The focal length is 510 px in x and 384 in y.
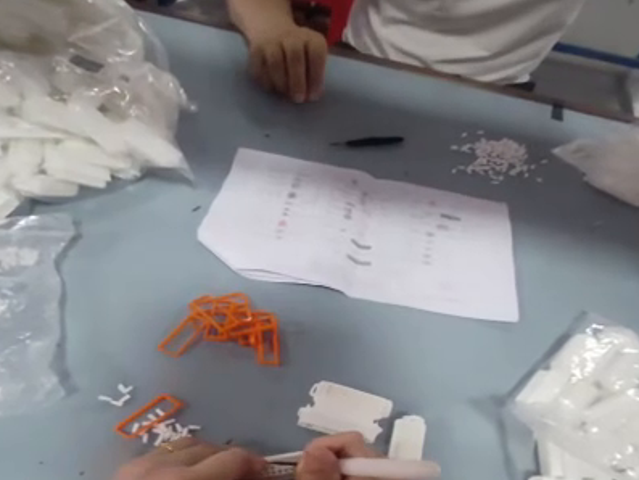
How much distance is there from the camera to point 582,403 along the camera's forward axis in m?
0.37

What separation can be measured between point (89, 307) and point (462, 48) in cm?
73.7

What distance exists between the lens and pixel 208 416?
32.6 cm

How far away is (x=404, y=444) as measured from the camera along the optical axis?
0.32 meters

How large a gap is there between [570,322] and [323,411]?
10.53 inches

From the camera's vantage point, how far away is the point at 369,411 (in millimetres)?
329

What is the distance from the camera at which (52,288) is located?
0.39 metres

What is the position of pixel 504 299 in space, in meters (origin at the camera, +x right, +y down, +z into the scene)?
(0.167, 0.071, 0.466)

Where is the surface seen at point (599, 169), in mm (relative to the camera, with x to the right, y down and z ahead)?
(324, -100, 659)

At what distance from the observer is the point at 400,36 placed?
0.92 m

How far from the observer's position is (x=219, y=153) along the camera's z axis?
0.59 meters

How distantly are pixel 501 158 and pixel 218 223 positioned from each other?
0.38m

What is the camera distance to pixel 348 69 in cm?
78.6

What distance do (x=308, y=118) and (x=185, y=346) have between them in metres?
0.42

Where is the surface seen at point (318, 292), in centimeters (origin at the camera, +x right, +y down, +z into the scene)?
(-0.1, 5.8, 43.6)

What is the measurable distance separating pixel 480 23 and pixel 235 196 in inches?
21.11

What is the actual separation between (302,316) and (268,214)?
0.14 meters

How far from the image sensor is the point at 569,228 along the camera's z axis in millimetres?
589
